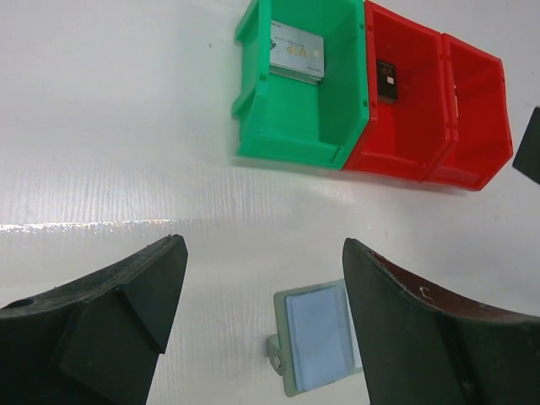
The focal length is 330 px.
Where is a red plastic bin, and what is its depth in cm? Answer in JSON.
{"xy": [407, 134], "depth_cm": 42.5}
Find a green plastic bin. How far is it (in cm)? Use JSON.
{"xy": [297, 121], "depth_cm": 38.0}
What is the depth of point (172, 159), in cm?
31.7
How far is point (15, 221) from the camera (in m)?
0.258
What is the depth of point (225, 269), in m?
0.323
